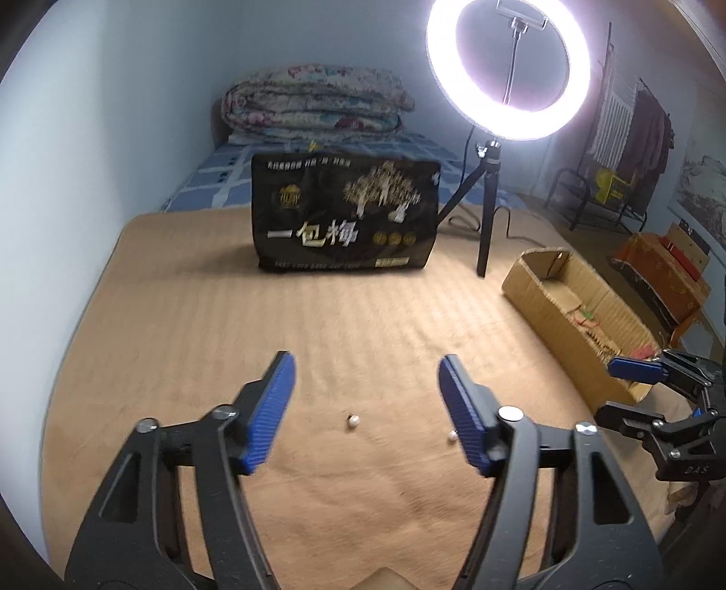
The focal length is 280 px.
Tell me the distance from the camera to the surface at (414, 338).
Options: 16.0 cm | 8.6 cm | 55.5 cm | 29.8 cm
29.8 cm

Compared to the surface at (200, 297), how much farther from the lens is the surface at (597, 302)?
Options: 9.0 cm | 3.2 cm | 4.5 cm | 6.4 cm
4.5 cm

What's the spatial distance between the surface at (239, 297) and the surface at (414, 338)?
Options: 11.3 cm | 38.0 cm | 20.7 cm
20.7 cm

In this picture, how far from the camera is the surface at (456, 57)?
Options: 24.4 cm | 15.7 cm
24.4 cm

